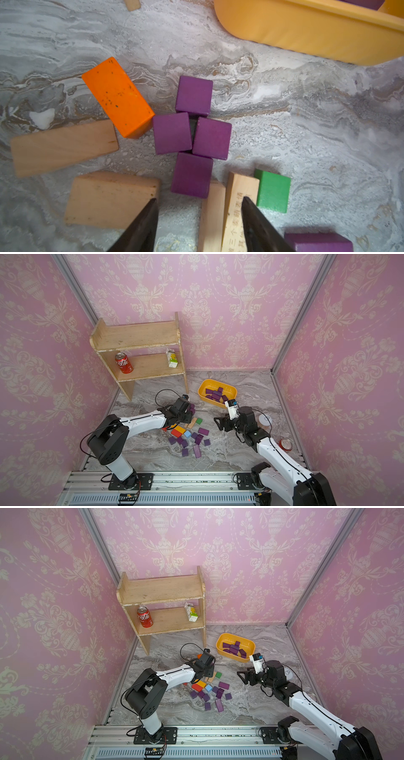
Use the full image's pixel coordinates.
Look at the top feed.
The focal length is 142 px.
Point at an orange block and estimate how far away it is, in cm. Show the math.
Position in the image: (118, 96)
Opposite edges: (104, 110), (136, 88)
Size in the image = √((136 - 104)² + (110 - 88)²) = 39 px
Actual size ≈ 3.0 cm
Depth = focal length × actual size / size in the image = 142 × 3.0 / 39 = 10.9 cm
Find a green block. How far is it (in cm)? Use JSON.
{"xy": [273, 190], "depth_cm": 13.0}
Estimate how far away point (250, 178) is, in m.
0.130
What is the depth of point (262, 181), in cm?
13.0
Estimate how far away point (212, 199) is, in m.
0.115
